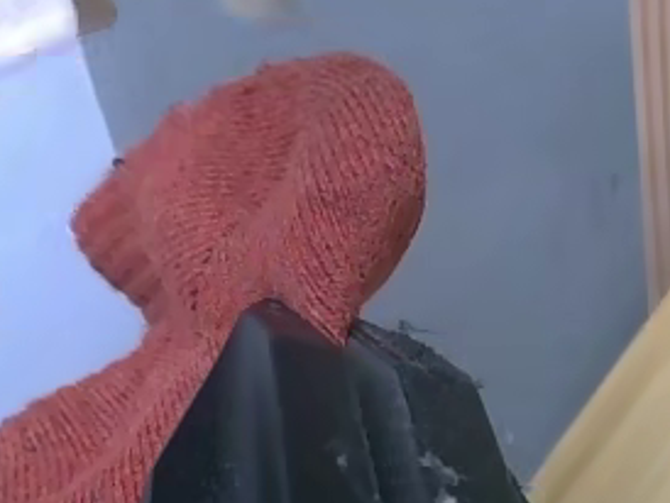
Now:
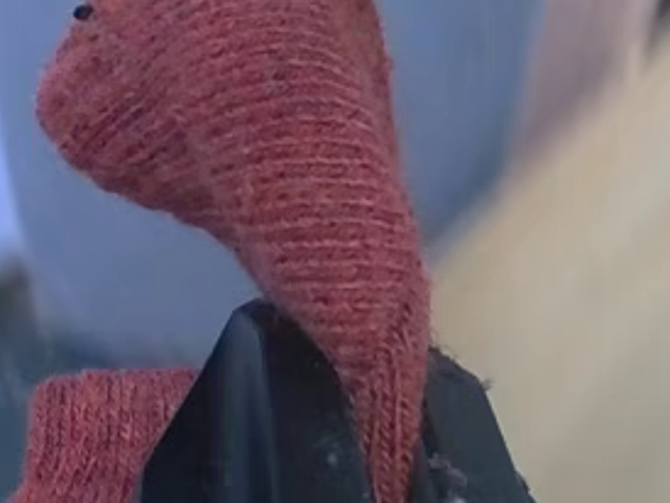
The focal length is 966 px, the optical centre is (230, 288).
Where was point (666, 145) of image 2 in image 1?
out of view
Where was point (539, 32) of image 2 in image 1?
[655, 165]
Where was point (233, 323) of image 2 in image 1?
on the gripper
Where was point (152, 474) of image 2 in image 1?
on the gripper
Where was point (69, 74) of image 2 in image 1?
moved
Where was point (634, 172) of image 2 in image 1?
out of view
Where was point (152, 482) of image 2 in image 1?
on the gripper
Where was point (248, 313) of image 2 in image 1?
on the gripper
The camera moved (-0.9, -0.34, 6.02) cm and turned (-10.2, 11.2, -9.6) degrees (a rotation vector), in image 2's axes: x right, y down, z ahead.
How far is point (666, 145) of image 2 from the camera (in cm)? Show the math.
Match in image 1: out of view, so can't triangulate
Depth by eye: about 33.3 cm
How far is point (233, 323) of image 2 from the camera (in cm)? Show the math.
Match in image 1: it moves with the camera, so can't triangulate
Depth by eye: about 7.8 cm
